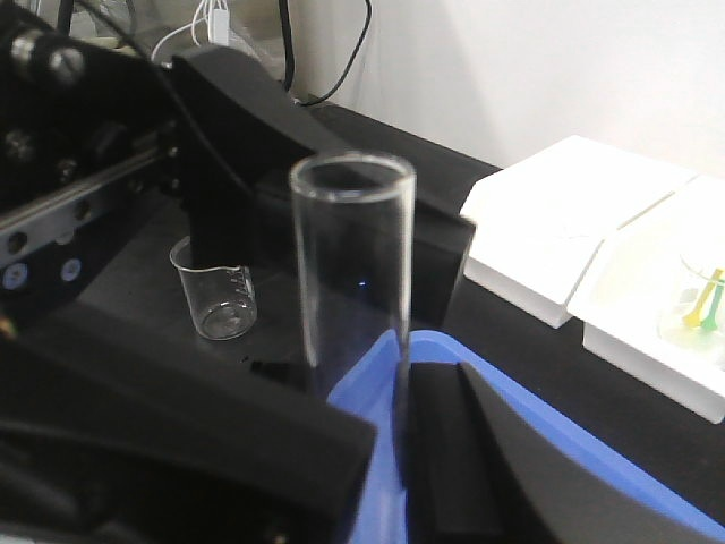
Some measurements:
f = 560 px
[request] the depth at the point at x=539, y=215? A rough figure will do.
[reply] 71 cm.
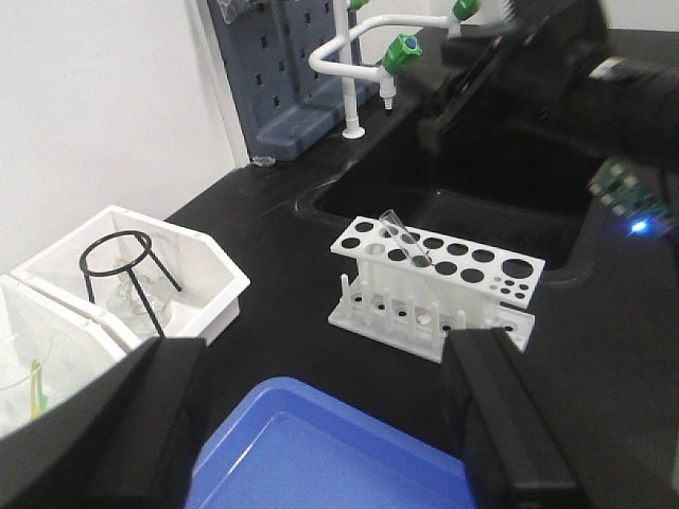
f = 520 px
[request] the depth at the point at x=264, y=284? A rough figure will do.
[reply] 72 cm.
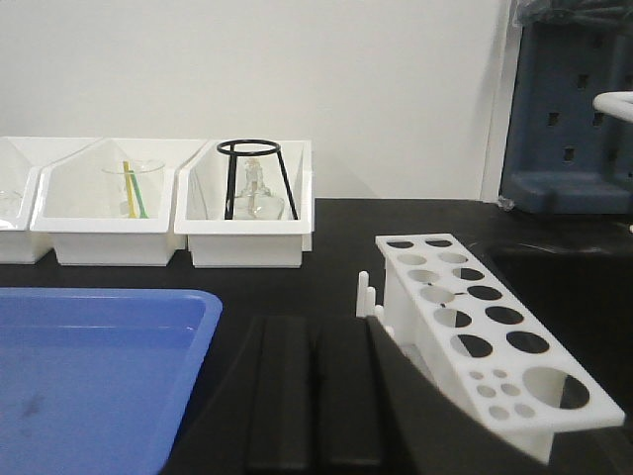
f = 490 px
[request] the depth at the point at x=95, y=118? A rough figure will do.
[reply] 81 cm.
